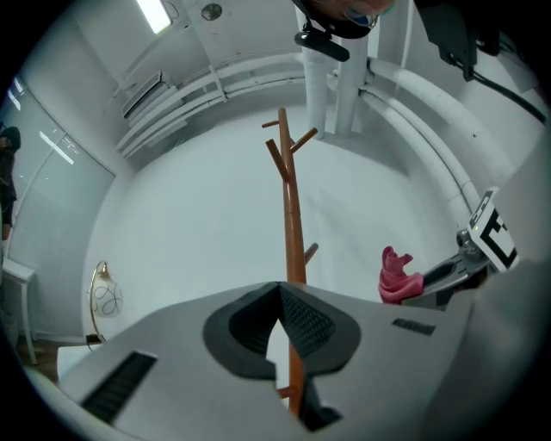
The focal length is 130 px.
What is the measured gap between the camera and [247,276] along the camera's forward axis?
529mm

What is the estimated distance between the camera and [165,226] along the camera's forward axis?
0.734 meters

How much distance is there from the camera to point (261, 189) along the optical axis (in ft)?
2.291

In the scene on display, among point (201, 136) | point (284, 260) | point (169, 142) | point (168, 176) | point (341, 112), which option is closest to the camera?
point (284, 260)

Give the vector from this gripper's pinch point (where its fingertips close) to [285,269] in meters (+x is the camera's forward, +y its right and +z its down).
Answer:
(0.409, 0.029, 0.150)

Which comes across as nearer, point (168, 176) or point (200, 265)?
point (200, 265)

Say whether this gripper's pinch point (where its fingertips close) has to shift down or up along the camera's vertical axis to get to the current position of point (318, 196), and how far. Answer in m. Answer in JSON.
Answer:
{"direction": "up", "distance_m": 0.171}

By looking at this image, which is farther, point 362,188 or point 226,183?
point 226,183

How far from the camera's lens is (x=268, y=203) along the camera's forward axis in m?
0.654

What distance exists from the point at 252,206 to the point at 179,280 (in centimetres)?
56.5

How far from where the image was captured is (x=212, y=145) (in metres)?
1.008

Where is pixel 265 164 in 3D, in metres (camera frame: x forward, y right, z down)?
(0.770, -0.068, -0.345)

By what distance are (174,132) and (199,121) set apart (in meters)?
0.386

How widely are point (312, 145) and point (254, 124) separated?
2.030 feet

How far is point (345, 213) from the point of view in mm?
568

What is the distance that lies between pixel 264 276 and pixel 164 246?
2.211ft

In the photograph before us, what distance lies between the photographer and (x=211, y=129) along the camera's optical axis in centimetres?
115.8

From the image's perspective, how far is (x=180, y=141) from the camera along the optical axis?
124.9cm

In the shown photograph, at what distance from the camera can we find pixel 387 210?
1.742ft

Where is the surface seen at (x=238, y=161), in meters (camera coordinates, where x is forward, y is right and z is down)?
(0.831, -0.258, -0.406)

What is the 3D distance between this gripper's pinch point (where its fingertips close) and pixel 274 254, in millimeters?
450

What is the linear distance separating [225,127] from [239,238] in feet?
3.954

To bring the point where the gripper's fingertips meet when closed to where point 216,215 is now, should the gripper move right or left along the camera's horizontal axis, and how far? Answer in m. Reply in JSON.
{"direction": "left", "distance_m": 0.340}

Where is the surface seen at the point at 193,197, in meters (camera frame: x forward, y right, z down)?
(0.780, -0.558, -0.152)

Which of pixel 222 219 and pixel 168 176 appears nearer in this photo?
pixel 222 219

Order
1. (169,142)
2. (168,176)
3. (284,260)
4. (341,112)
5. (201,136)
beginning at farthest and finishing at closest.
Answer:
(169,142), (201,136), (168,176), (341,112), (284,260)

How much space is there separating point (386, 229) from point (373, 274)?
22.2 cm
